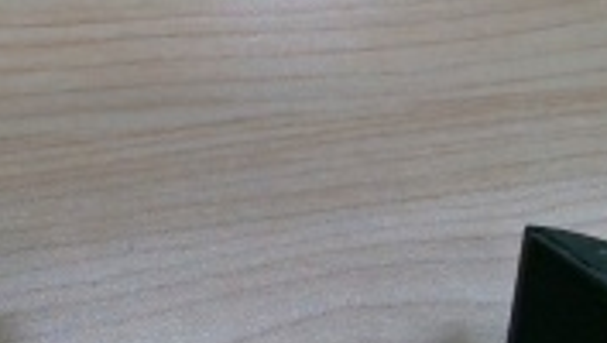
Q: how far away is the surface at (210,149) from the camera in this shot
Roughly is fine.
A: 5 inches
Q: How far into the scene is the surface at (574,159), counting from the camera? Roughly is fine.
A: 5 inches
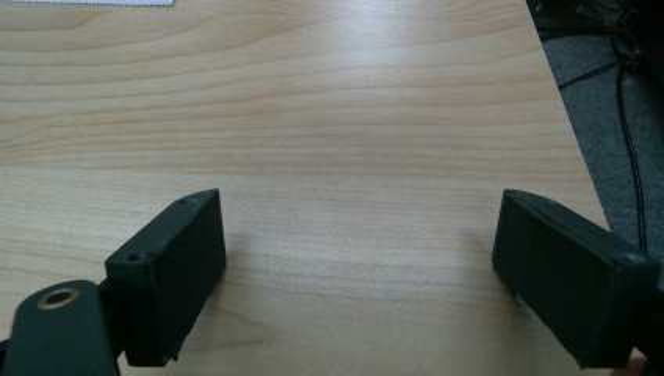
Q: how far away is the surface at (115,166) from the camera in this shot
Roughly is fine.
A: 5 inches
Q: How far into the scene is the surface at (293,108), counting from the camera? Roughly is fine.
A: 5 inches
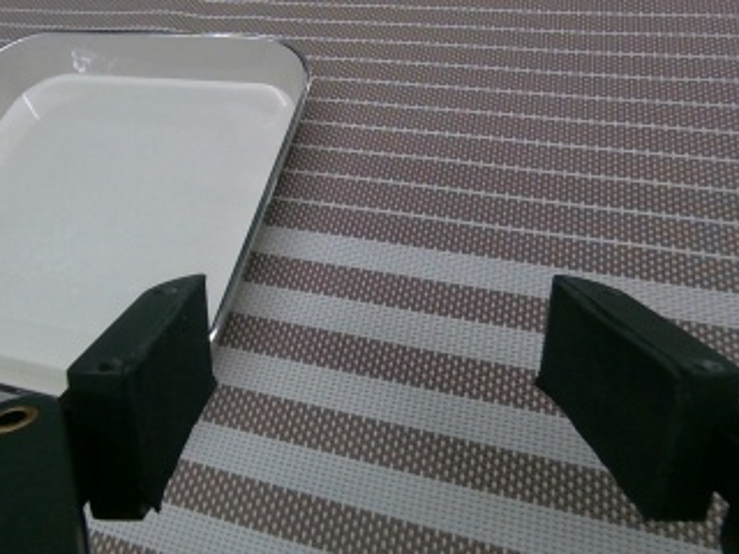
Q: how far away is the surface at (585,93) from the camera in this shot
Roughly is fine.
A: 7 inches
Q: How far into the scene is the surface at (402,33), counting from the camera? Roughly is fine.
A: 8 inches
